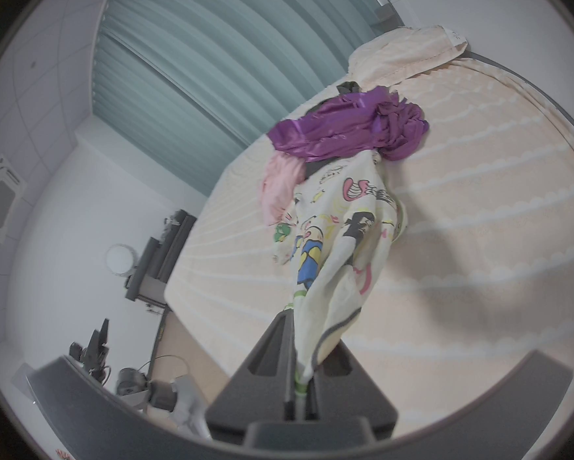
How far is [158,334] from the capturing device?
2208 mm

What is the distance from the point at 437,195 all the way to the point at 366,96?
0.249 m

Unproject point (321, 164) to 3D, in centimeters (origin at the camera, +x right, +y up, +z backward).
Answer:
(6.5, 12.4, -30.6)

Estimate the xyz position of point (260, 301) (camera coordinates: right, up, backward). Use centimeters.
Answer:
(-5.9, -16.0, -36.2)

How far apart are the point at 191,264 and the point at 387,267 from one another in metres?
0.989

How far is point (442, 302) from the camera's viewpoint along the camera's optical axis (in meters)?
0.141

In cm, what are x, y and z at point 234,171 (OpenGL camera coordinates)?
(-43.6, 47.1, -131.4)

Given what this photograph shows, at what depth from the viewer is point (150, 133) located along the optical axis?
5.871 feet

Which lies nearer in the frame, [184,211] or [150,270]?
[150,270]

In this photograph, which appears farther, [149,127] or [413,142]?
[149,127]

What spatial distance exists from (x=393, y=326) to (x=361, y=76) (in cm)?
68.3

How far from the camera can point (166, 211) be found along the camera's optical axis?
2.680 meters

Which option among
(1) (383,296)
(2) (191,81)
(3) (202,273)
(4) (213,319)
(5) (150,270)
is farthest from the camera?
(5) (150,270)

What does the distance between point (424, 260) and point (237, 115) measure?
189.2 centimetres

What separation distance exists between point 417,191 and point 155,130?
2.823 meters

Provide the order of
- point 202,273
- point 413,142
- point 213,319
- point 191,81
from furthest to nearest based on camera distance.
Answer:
point 191,81 > point 202,273 > point 213,319 > point 413,142

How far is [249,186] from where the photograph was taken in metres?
0.812

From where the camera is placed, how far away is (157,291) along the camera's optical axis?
2293mm

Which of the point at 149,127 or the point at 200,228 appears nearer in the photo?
the point at 200,228

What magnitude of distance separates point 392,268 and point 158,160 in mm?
3301

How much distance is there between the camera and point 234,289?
45.7cm

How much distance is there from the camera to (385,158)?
29.2cm

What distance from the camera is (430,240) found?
0.596 ft
